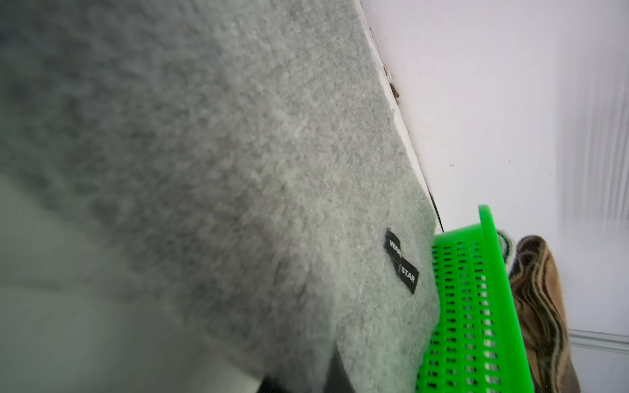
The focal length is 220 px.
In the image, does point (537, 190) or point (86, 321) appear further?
point (537, 190)

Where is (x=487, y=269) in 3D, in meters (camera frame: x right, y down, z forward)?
(0.148, 0.060, 0.184)

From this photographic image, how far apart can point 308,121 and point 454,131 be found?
0.385 meters

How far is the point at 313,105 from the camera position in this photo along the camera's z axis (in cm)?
11.8

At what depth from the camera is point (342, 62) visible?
0.162 m

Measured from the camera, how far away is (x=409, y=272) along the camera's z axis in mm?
179

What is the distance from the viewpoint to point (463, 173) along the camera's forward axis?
43.4cm

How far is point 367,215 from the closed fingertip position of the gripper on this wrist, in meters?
0.077

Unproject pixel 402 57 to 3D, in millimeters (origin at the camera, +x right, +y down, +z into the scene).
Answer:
(145, -201, 348)

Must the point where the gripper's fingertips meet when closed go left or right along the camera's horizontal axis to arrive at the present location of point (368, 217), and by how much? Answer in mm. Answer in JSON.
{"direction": "right", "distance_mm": 39}

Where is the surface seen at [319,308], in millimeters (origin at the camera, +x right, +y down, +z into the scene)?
(4, 49, 101)

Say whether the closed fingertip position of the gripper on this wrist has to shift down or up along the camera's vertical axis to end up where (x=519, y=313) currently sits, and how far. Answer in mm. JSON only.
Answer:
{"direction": "down", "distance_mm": 52}

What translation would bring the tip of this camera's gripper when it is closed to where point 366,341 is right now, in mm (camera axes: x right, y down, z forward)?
(31, 27, 28)

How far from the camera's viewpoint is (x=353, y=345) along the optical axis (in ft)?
0.377

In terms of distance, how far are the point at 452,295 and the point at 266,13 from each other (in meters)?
0.233

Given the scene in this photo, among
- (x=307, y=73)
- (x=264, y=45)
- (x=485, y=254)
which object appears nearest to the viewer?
(x=264, y=45)

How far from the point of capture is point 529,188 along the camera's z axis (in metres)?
0.410

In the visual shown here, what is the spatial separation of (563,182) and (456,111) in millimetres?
227

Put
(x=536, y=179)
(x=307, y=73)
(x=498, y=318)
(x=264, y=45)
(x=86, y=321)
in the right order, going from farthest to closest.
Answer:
(x=536, y=179), (x=498, y=318), (x=307, y=73), (x=264, y=45), (x=86, y=321)

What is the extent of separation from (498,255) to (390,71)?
301 millimetres

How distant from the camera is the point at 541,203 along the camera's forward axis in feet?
1.387

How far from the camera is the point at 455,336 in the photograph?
16.4cm

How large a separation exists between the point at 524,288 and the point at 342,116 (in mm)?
235

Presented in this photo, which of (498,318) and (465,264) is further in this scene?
(465,264)

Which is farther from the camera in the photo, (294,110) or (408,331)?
(408,331)

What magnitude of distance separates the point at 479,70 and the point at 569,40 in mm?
91

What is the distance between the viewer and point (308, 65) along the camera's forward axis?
0.122m
